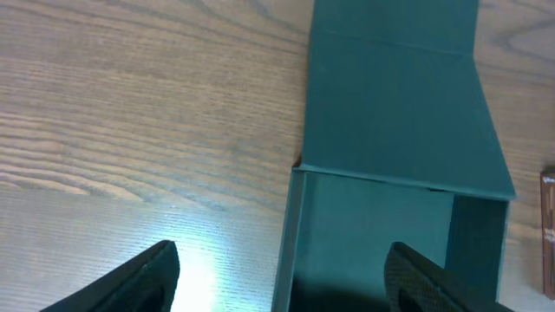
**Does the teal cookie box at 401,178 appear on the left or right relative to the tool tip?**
Right

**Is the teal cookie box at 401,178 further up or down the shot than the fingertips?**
Up

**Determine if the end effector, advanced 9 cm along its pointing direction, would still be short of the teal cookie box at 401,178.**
Yes

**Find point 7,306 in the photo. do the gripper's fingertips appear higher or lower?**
Higher

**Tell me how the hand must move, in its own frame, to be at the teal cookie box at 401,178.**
10.8 cm to the right, 5.3 cm down and 14.2 cm forward

